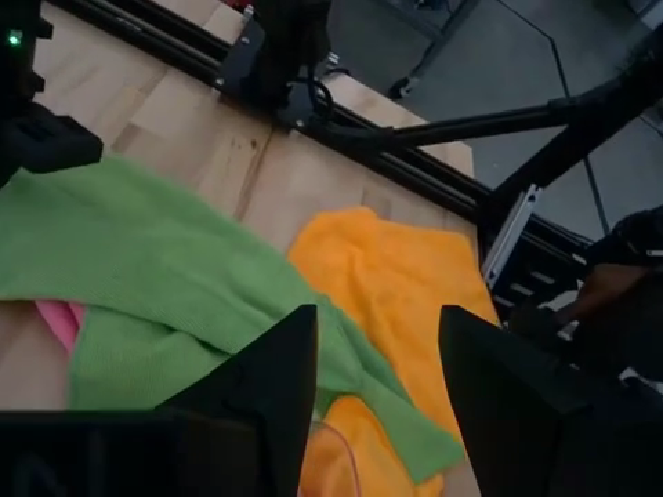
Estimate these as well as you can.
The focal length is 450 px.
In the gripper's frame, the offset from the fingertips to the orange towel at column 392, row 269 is 45 mm right, 146 mm down and 400 mm forward.
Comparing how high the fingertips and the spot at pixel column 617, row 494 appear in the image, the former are higher.
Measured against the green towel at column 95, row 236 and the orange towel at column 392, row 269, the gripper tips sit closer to the green towel.
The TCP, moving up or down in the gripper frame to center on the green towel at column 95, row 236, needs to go 60 mm down.
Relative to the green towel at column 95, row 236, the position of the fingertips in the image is lower.
